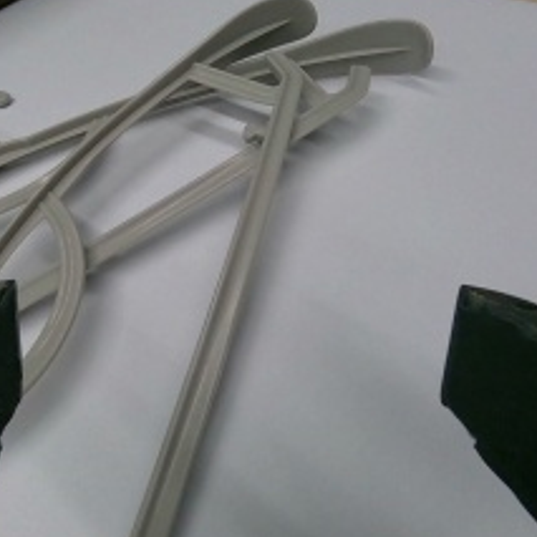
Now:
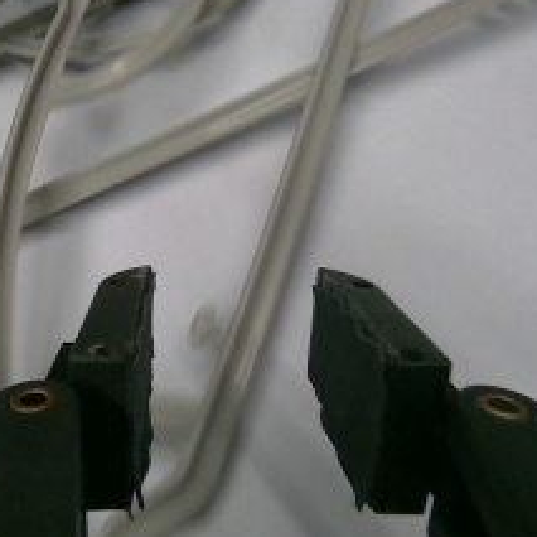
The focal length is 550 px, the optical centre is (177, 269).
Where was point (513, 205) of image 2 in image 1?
[300, 311]
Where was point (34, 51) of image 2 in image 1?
out of view
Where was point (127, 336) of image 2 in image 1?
on the gripper
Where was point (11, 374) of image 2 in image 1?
out of view
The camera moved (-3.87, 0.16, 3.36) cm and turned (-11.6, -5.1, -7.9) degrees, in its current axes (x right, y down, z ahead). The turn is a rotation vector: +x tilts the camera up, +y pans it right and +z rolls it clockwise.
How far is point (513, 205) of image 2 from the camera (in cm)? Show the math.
In image 1: (300, 311)
Lens distortion: small
With the camera's turn undone = (300, 311) rotated by (11.6, 5.1, 7.9) degrees = (353, 220)
Shift in x = 353 − 513 = -160 px
Pixels from centre = 353 − 177 = 176 px
Depth = (focal length × move right − pixels from centre × move ahead) ÷ shift = (550 × (-3.87) − 176 × 3.36) ÷ (-160) = (-2128.5 − 591.36) ÷ (-160) = -2719.86 ÷ (-160) = 17.0 cm
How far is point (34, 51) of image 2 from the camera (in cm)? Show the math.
In image 1: out of view, so can't triangulate
Depth by eye ≈ 22.4 cm
